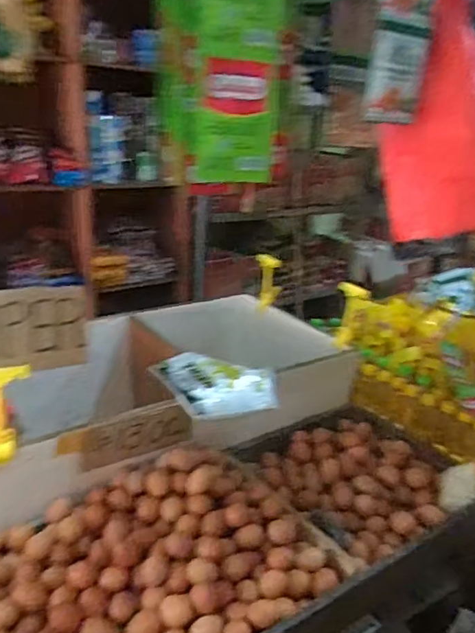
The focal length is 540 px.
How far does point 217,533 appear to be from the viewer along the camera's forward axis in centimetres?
91.2

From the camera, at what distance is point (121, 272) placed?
218.5 centimetres

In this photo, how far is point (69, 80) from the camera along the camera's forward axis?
179.2 cm

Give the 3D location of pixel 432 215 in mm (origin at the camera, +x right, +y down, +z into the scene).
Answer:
(216, -111, 591)

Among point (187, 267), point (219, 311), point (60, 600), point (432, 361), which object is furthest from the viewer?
point (187, 267)

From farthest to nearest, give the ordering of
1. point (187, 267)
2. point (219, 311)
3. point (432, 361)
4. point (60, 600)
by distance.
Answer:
point (187, 267) → point (219, 311) → point (432, 361) → point (60, 600)

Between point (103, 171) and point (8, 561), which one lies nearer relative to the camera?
point (8, 561)

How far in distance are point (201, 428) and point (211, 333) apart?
418 mm

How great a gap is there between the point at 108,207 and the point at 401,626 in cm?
163.1

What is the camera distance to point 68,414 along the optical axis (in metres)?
1.45

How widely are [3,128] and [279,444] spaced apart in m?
1.35

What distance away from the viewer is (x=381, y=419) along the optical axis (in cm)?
130.3

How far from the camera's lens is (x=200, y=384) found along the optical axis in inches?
42.93

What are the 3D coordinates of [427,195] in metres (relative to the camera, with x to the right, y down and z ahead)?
(0.210, -0.133, 0.591)

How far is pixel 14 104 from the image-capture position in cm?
178.6

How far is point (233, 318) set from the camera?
1.57 m

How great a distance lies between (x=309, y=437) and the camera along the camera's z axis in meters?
1.25

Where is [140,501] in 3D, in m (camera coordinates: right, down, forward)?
(-0.173, 0.330, 0.963)

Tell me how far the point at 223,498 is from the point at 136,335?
592 millimetres

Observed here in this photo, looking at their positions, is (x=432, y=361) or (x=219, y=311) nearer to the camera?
(x=432, y=361)

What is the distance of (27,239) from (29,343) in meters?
1.24

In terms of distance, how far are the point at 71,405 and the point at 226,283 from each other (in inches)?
43.78

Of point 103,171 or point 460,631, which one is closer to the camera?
point 460,631
